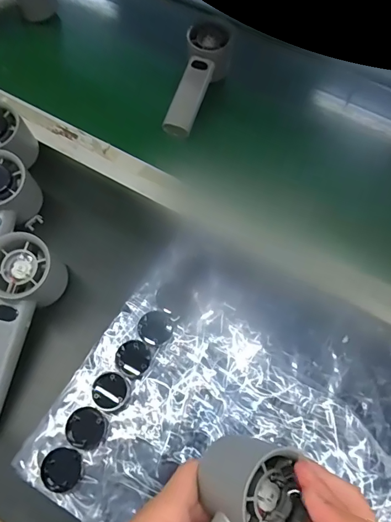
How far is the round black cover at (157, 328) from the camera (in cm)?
35.3
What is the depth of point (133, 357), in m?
0.338
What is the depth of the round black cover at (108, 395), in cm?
32.9
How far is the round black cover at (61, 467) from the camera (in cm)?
31.0
